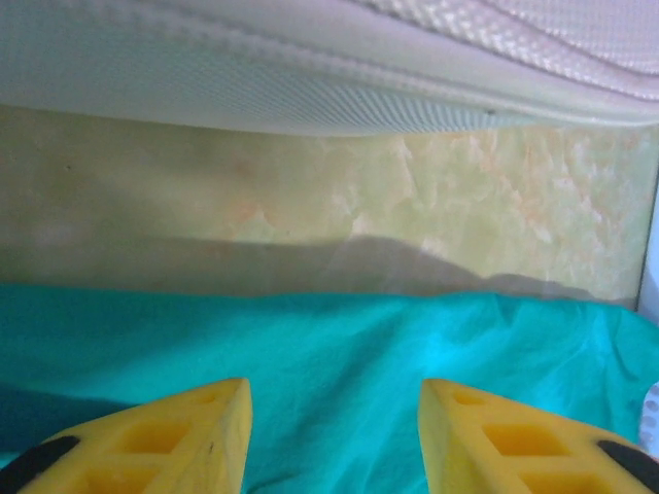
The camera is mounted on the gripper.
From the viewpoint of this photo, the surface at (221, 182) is 12.1 cm away.
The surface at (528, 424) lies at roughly 7.0 cm from the camera.
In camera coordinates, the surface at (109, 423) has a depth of 6.9 cm.
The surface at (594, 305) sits 28.8 cm from the camera.
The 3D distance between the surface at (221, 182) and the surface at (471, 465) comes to 9.6 cm.
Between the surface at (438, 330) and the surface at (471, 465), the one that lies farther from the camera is the surface at (438, 330).
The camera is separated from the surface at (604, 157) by 27.0 cm.
